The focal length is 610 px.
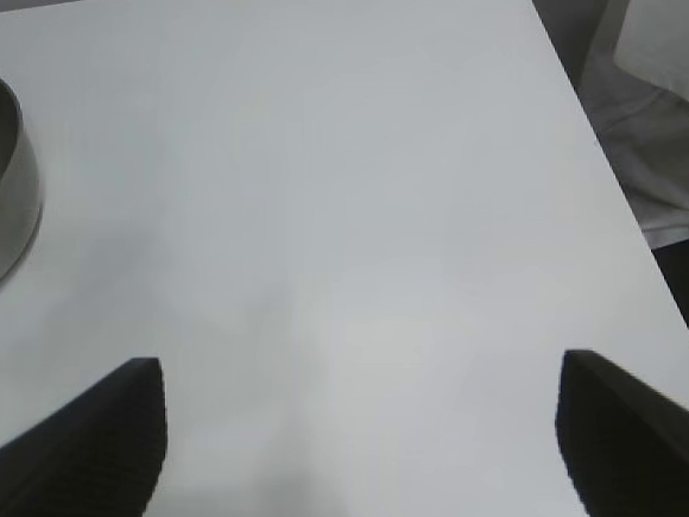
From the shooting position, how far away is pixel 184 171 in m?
0.481

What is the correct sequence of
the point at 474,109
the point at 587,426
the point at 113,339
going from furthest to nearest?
1. the point at 474,109
2. the point at 113,339
3. the point at 587,426

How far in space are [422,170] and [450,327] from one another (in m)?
0.141

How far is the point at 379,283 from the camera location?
410mm

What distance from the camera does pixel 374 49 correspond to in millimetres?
570

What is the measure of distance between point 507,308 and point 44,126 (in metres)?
0.405

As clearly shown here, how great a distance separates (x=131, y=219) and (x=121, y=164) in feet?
0.203

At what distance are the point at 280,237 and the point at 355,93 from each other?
170 mm

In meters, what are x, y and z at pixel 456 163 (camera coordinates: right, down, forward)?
(0.088, -0.075, 0.475)

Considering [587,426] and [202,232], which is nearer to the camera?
[587,426]

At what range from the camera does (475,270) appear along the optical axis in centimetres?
41.3

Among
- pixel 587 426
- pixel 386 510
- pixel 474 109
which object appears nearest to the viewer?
pixel 587 426

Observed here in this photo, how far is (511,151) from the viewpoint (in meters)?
0.480

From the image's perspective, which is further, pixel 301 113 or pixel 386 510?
pixel 301 113

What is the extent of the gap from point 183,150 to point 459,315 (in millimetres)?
261

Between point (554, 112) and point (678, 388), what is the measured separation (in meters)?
0.247

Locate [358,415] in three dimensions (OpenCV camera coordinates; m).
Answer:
(0.008, 0.091, 0.355)

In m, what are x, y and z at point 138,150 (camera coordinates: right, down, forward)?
(-0.167, -0.088, 0.497)

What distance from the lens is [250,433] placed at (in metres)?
0.351

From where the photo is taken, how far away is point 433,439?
0.345 metres

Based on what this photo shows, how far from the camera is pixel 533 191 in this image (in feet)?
1.489

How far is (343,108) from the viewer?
519 mm

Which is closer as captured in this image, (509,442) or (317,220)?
(509,442)
